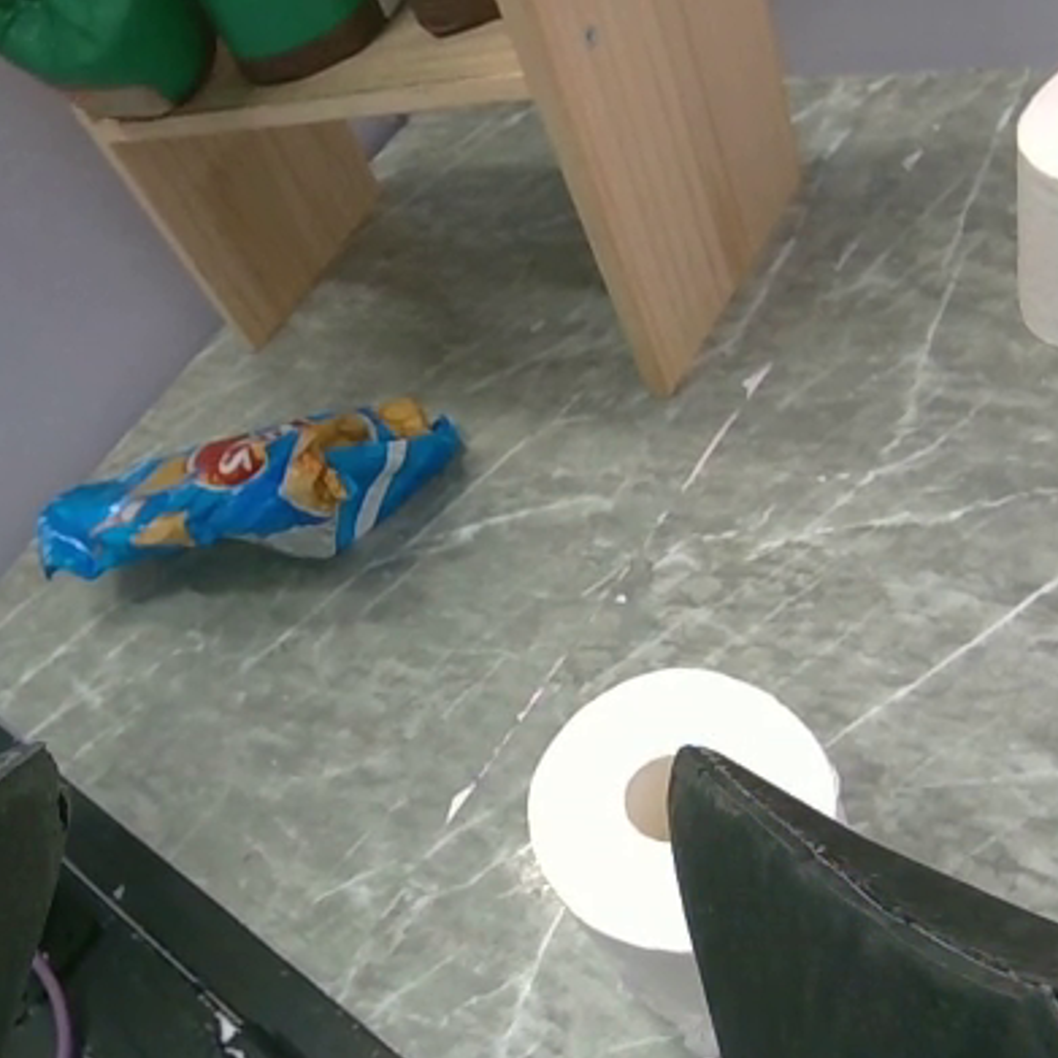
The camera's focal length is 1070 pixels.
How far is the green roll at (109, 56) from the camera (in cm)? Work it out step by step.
Physical size ≈ 12.1 cm
Endpoints: (6, 56), (212, 56)
Size in the image = 212 − 6 = 206 px
Depth = focal length × physical size ÷ size in the image = 1070 × 12.1 ÷ 206 = 62.8 cm
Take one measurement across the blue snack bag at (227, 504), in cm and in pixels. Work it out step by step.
Physical size ≈ 29.2 cm
Endpoints: (37, 544), (451, 459)
Size in the image = √((451 − 37)² + (544 − 459)²) = 423 px
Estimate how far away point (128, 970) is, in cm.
58.3
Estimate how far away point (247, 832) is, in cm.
59.9
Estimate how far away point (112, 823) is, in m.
0.655
